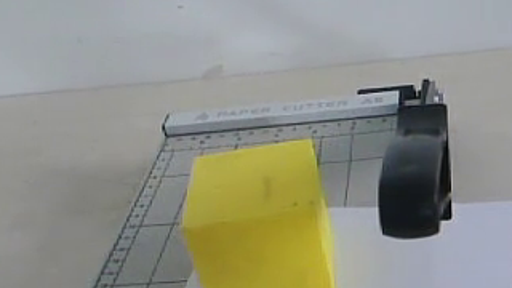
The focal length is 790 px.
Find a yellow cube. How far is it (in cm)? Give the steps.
Pixel: (255, 213)
Opposite edges: (188, 243), (329, 221)
Apparent size = √((329 − 188)² + (243 − 221)²) = 143 px
True size ≈ 6.3 cm
Distance from the camera = focal length × true size ÷ apparent size = 790 × 6.3 ÷ 143 = 34.8 cm
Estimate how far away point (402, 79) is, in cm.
63.4
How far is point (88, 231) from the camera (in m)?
0.528
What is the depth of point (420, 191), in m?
0.228
